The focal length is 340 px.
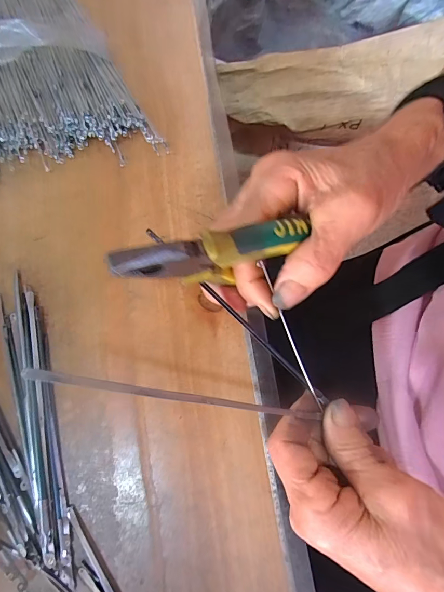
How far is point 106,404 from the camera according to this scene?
8.61 inches

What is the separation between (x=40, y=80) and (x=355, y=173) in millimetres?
261

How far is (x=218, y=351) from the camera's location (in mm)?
250

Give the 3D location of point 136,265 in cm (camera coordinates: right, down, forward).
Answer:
(-3.9, -1.2, 14.4)

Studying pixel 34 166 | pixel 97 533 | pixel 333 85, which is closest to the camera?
pixel 97 533

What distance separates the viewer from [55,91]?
0.28 meters

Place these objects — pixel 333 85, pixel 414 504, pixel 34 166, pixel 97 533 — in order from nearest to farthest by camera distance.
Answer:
pixel 414 504
pixel 97 533
pixel 34 166
pixel 333 85

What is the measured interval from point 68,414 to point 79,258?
0.12 m

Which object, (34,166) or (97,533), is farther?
(34,166)

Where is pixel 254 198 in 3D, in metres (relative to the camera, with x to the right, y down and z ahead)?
(0.013, -0.049, 0.194)

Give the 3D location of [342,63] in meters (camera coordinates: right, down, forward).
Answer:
(0.118, -0.240, 0.426)

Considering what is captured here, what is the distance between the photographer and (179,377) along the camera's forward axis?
0.24 m

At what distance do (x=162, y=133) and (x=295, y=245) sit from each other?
177mm

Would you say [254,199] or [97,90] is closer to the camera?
[254,199]

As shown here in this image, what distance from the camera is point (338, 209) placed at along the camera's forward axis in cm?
18.2

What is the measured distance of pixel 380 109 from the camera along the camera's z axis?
437mm

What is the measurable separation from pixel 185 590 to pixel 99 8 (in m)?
0.48

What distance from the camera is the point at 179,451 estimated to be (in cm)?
21.9

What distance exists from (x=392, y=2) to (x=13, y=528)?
73.8 cm

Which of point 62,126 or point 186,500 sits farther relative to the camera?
point 62,126

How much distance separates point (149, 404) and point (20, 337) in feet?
0.35

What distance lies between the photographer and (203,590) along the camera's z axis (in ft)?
0.64

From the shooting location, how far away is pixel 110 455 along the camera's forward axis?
208mm
